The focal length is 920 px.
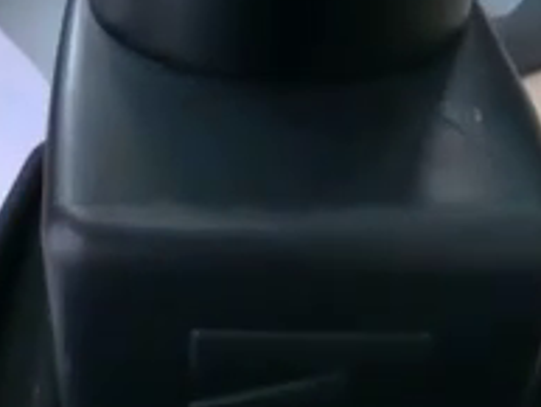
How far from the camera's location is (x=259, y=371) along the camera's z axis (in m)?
0.065

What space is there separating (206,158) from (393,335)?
1.7 centimetres

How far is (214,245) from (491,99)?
0.025 meters

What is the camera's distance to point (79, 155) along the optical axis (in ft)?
0.205

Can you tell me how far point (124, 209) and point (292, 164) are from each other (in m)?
0.012

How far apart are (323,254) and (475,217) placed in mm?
10

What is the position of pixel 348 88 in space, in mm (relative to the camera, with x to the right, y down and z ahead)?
(6, -8, 69)

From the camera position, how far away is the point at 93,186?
0.195 ft

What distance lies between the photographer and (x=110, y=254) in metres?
0.058

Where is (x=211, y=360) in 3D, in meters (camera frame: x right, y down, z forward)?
(-0.004, 0.011, 0.064)

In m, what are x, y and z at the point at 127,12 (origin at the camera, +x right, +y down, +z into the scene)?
(-0.011, -0.015, 0.070)

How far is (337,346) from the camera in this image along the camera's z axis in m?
0.064

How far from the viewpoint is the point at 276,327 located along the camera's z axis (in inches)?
2.45

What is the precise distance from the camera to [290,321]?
0.203ft

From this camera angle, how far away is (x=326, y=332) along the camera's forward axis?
6.3cm

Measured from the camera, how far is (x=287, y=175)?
62 mm
